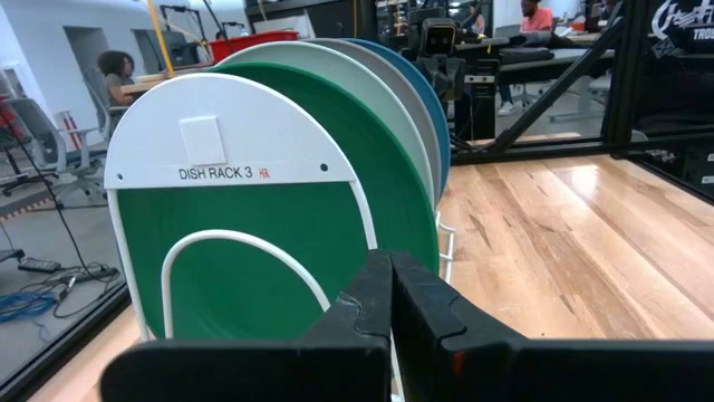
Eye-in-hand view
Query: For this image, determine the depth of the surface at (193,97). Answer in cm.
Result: Approximately 18.6 cm
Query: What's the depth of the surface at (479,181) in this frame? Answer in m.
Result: Approximately 0.661 m
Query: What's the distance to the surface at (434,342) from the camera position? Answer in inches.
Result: Approximately 2.5 in
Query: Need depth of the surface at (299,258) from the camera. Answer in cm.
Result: Approximately 21.5 cm
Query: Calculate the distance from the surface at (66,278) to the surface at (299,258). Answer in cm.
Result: Approximately 280.1 cm
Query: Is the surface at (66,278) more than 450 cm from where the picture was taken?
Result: No
